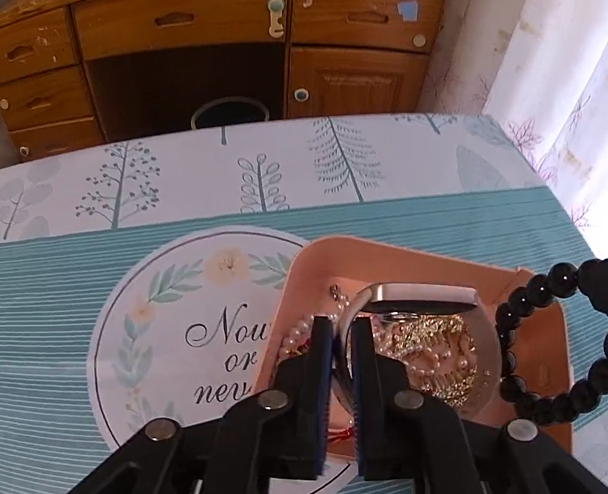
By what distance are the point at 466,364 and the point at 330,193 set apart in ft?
0.636

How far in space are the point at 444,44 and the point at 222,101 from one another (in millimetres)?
645

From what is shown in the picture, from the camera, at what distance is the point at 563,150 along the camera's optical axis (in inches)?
18.34

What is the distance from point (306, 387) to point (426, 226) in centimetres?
26.5

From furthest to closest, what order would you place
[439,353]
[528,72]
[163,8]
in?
[163,8], [528,72], [439,353]

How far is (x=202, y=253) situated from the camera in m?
0.298

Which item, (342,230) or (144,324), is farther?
(342,230)

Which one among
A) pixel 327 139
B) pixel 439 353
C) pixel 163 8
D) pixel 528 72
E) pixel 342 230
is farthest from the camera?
pixel 163 8

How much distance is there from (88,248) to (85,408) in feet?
0.470

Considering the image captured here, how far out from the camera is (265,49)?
0.839 meters

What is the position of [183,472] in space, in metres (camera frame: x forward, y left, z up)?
(0.065, 0.027, -0.048)

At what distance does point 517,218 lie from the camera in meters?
0.335

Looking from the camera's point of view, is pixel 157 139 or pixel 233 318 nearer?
pixel 233 318

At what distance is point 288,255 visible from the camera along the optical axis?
300 millimetres

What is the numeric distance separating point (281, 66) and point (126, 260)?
78.6 cm

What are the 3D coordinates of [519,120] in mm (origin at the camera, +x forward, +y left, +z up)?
(572, -396, 234)

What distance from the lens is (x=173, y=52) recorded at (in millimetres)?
823

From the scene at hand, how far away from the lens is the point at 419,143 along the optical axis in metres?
0.396

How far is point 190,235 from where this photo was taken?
12.13 inches

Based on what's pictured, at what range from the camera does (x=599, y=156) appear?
396 millimetres

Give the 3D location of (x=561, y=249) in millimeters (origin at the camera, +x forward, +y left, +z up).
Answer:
(314, -263, -6)

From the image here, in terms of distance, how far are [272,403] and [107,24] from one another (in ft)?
3.156

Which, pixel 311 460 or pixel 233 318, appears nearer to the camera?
pixel 311 460
